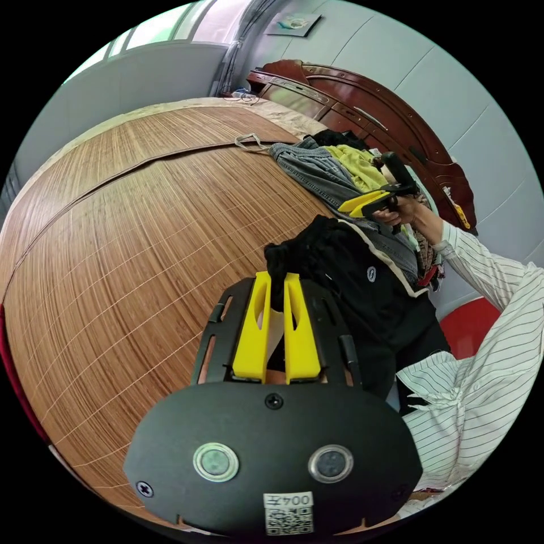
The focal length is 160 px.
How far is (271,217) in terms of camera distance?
367mm

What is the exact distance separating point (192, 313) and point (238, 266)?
0.116 m

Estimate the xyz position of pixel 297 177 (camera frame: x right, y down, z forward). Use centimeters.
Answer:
(7.5, -31.5, 44.8)

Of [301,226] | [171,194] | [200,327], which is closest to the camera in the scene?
[200,327]

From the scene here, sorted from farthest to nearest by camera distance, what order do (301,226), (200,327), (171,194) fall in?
(301,226) → (171,194) → (200,327)

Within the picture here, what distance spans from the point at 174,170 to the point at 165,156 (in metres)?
0.093

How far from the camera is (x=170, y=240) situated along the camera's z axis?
0.256m

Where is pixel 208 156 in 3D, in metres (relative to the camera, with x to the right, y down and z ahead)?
(-0.199, -0.365, 0.380)

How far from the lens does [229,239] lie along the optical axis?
0.302 meters

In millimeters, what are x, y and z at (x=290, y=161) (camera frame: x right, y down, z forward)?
(53, -368, 432)

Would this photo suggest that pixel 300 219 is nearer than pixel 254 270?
No

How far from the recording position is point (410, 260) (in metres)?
0.473

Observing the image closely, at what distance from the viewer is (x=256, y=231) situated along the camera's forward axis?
334 mm

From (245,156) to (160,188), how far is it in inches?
11.92

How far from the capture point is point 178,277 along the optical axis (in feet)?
0.784

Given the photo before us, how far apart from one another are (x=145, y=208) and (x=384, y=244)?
2.174ft

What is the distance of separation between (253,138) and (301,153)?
0.219 m

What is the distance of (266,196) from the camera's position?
390 mm

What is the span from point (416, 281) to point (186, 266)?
2.452 feet

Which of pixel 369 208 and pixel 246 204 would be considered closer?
pixel 369 208

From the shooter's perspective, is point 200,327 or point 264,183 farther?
point 264,183

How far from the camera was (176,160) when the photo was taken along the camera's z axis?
1.088 feet

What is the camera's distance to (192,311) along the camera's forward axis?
0.229m
